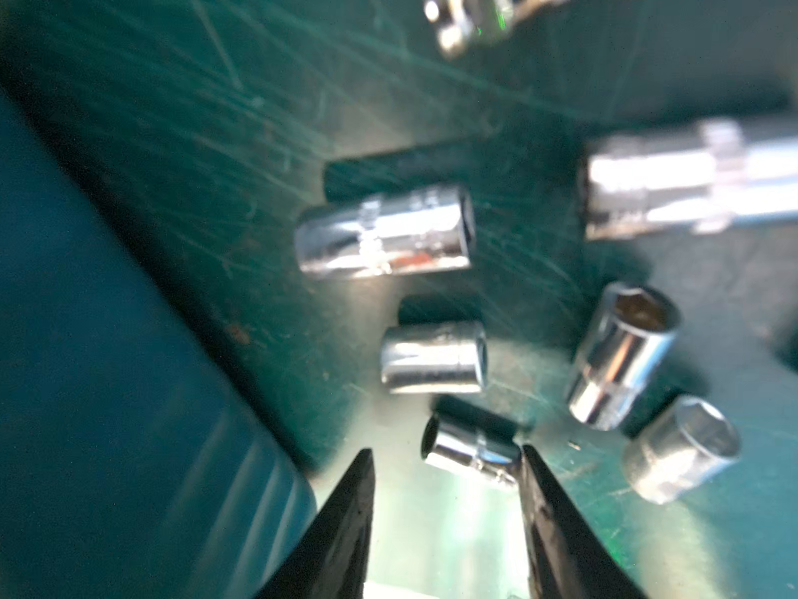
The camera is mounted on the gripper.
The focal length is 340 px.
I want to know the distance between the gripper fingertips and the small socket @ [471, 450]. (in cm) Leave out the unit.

1.7

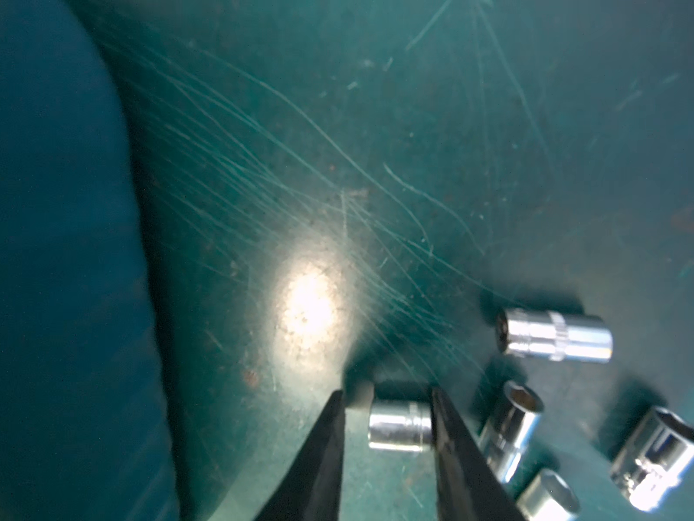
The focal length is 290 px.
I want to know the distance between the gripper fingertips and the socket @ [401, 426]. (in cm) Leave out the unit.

0.9

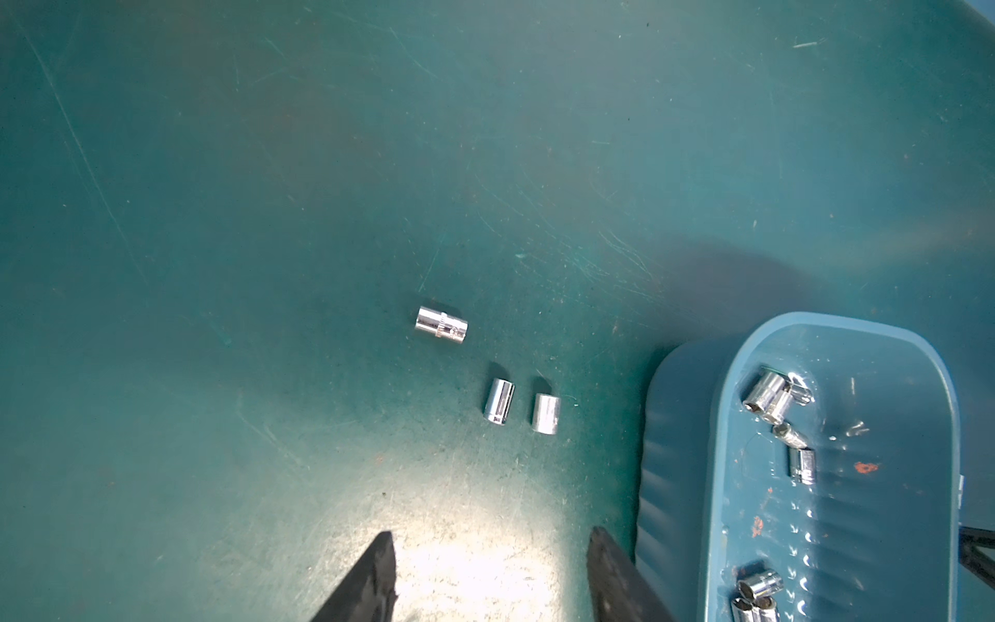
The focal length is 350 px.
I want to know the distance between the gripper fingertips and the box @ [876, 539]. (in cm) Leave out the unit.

25.7

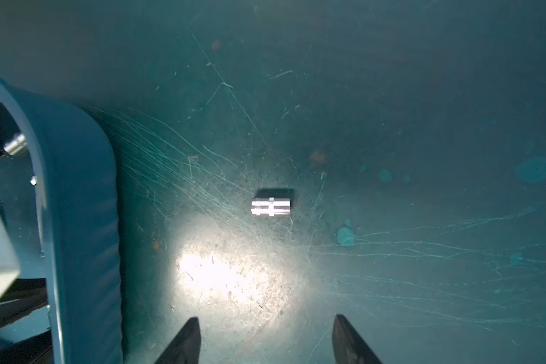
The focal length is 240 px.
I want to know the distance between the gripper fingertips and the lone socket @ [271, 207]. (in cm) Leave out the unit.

7.9

